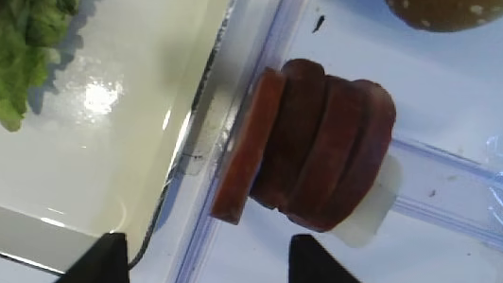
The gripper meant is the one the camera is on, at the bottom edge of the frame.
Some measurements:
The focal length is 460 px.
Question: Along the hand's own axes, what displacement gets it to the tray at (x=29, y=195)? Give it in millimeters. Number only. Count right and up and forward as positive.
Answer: (-90, -37, 110)

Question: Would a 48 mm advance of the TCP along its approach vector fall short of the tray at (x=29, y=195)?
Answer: yes

